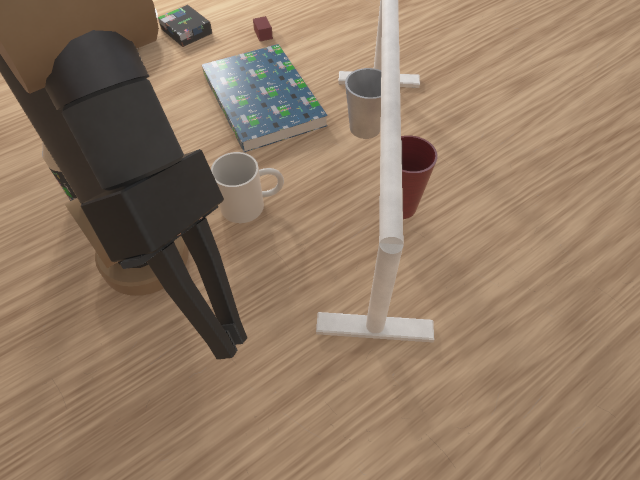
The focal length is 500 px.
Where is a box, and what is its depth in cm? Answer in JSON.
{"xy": [185, 25], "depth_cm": 107.2}
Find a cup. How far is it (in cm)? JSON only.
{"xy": [364, 107], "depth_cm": 73.6}
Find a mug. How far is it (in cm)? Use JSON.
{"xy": [247, 194], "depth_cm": 75.5}
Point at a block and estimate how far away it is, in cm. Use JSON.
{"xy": [262, 28], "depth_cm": 106.6}
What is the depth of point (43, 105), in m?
0.456
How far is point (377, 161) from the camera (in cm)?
88.1
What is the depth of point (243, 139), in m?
0.877
